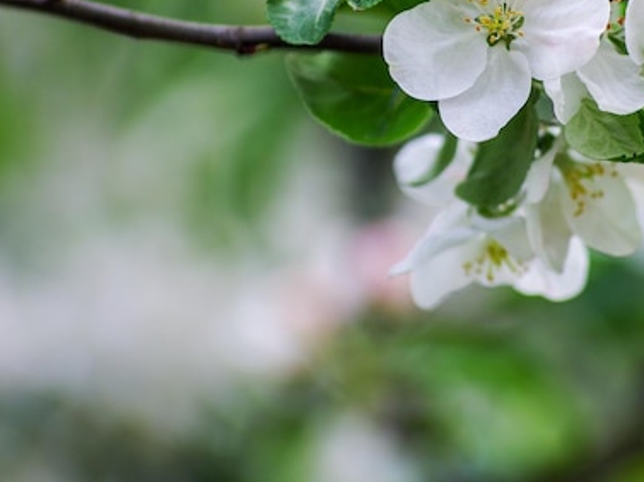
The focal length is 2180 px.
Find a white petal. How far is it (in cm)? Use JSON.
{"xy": [433, 52], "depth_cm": 39.6}
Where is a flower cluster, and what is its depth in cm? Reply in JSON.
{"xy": [631, 23], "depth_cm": 39.0}
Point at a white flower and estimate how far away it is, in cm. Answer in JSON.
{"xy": [499, 19], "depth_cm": 39.6}
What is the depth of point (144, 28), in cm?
42.1
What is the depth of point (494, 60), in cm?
39.6
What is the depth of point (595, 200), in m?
0.44
